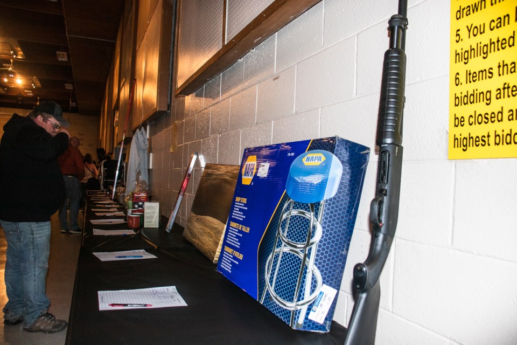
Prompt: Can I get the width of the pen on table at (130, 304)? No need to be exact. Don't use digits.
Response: One centimetre

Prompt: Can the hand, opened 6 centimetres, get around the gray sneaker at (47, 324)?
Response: No

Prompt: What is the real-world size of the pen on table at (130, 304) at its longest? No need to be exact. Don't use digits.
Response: Thirteen centimetres

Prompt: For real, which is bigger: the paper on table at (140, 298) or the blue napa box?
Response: The blue napa box

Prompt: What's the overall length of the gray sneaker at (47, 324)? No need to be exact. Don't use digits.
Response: Twenty-eight centimetres

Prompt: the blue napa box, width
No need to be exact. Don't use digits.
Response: Thirty-five centimetres

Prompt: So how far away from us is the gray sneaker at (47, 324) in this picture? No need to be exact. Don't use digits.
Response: Two hundred ninety-six centimetres

